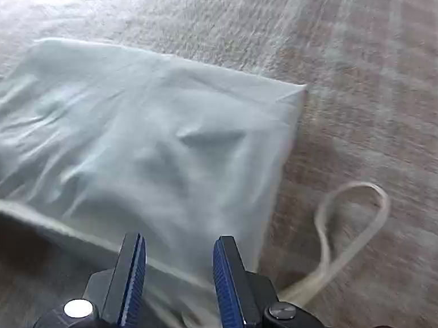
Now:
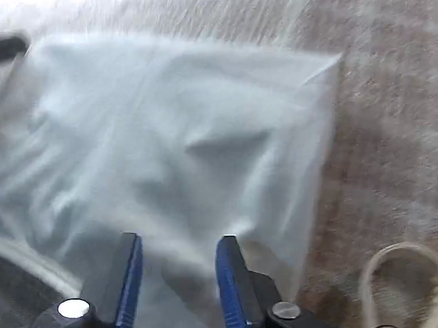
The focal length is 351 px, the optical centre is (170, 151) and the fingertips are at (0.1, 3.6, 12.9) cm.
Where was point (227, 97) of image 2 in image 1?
[215, 104]
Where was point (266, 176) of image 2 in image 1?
[242, 165]
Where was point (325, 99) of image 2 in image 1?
[291, 115]
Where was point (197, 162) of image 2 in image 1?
[188, 149]
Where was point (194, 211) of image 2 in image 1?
[181, 184]
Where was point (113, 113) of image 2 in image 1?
[119, 107]
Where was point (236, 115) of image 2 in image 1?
[222, 118]
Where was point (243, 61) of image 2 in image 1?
[229, 79]
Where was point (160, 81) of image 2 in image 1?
[160, 87]
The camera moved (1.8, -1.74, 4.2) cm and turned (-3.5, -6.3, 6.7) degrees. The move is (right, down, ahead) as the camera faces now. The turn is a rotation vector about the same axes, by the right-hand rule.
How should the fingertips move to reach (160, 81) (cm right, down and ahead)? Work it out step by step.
Match in image 1: (160, 87)
Lens distortion: small
Without the rotation = (160, 87) rotated by (3.5, 6.3, -6.7) degrees = (190, 64)
Parallax in x = 190 - 160 = 30 px
Pixels from centre = 190 - 170 = 20 px
Depth = (focal length * move right - pixels from centre * move ahead) / parallax = (351 * 1.8 - 20 * 4.2) / 30 = (631.8 - 84) / 30 = 547.8 / 30 = 18.3 cm
Right of the camera = (x - centre x) * depth / focal length = (160 - 170) * 18.3 / 351 = -0.5 cm
Down from the camera = (y - centre y) * depth / focal length = (81 - 151) * 18.3 / 351 = -3.6 cm
Offset = (right, down, depth) - fingertips = (-0.5, -3.6, 18.3) - (0.1, 3.6, 12.9) = (-0.6, -7.2, 5.4) cm
Between the fingers? no
